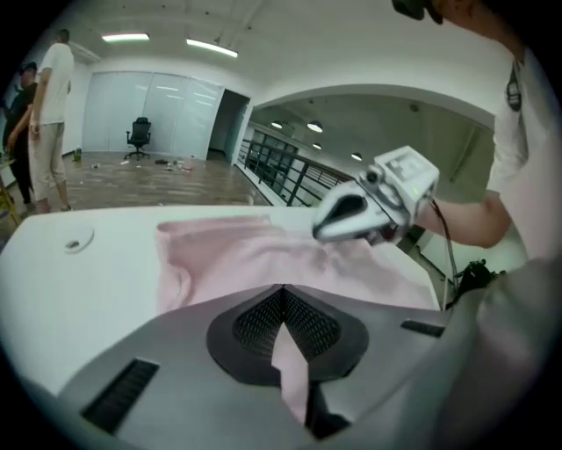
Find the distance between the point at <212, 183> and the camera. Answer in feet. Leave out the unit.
9.3
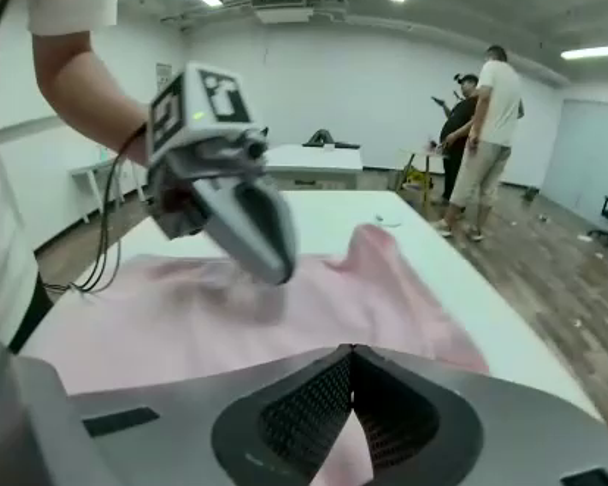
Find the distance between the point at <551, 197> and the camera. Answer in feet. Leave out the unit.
9.9
